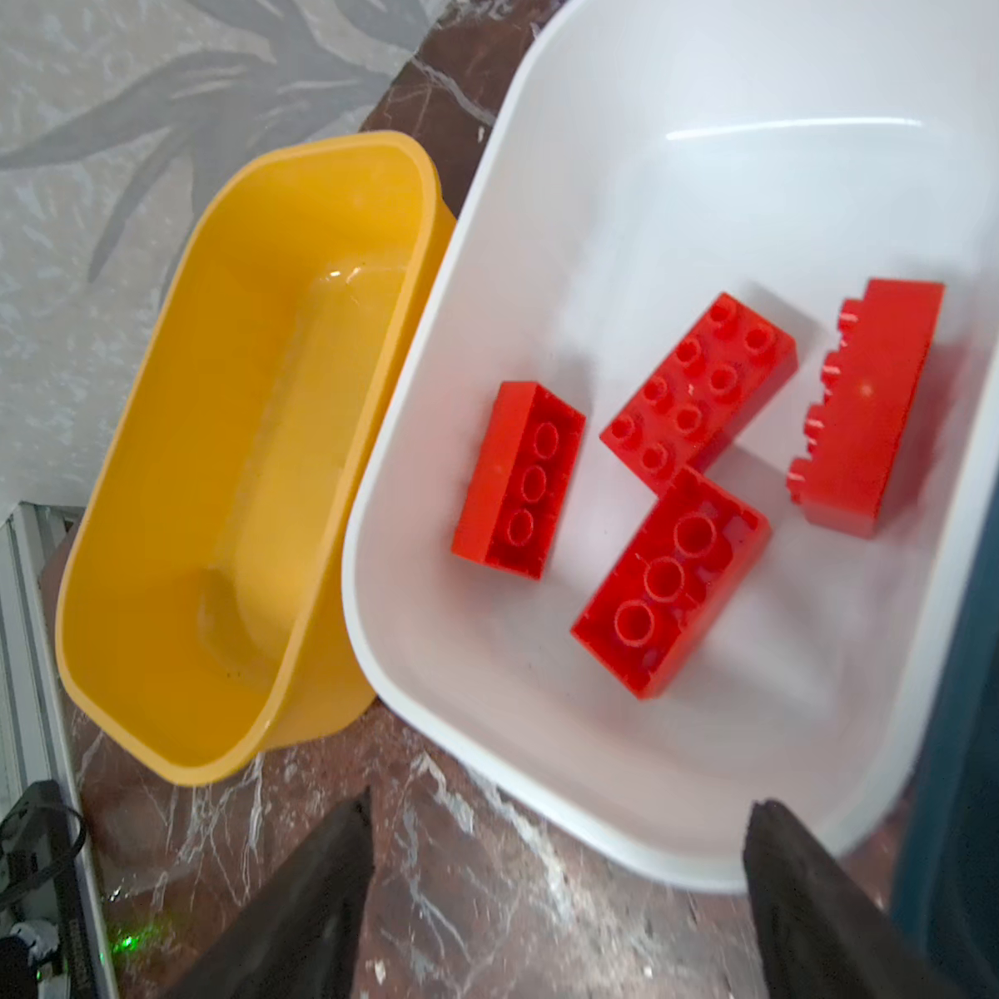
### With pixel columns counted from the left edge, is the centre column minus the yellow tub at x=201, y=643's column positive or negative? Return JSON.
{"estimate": "positive"}

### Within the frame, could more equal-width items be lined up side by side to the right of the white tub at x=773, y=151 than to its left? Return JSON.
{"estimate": "no"}

